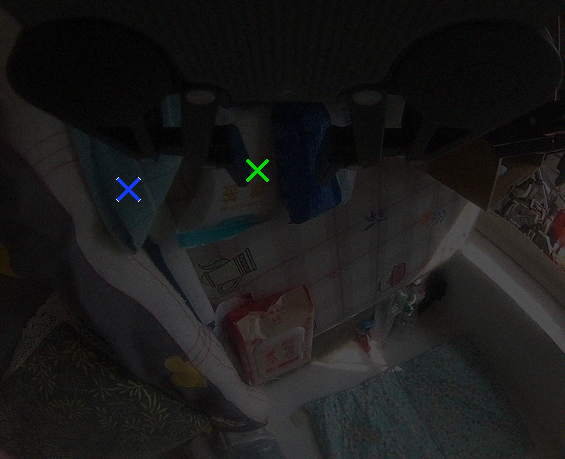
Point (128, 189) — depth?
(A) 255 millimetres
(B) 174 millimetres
(B)
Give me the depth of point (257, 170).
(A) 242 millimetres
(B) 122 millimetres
(A)
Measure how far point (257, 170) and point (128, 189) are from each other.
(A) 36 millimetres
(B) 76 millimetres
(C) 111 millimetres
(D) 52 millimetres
(C)
